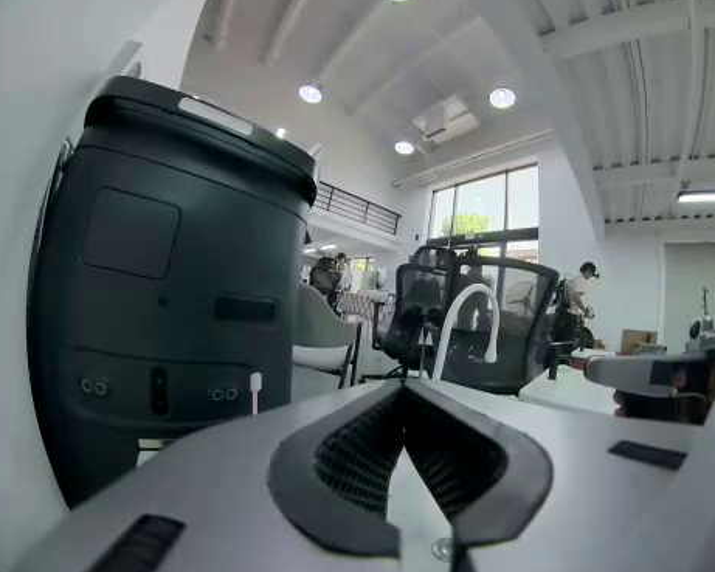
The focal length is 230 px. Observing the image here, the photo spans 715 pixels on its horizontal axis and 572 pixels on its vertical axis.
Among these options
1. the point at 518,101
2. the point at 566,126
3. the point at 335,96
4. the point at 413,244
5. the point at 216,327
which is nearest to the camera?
the point at 216,327

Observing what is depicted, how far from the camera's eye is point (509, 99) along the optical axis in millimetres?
3043

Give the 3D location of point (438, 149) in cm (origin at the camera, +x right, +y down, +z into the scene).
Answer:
(214.6, -382.7, 563.8)

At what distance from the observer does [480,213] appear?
5.216m

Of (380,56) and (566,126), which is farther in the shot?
(380,56)

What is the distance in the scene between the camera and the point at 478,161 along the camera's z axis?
15.926 feet

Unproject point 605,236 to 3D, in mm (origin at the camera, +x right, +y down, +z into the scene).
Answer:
(4228, -792, 2632)

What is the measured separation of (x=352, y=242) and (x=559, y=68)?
250.21 inches

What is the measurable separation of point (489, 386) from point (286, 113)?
6.543m

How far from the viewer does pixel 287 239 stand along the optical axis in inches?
18.88

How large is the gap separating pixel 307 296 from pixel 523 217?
523.6 cm

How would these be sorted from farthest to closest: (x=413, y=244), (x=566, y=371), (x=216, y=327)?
(x=413, y=244) → (x=566, y=371) → (x=216, y=327)

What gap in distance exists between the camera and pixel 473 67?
10.280 feet

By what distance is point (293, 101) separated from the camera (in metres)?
4.850

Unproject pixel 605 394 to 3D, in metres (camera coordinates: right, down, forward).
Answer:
(0.952, 0.471, 0.583)

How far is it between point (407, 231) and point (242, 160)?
7028 mm

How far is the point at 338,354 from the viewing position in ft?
3.489

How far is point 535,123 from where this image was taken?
3295mm

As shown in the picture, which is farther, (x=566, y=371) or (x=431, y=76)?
(x=431, y=76)

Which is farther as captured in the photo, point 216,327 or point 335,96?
point 335,96

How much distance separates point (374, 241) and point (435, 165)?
2.836 metres

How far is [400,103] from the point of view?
4.752 metres

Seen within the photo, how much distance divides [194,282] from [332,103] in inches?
273.37
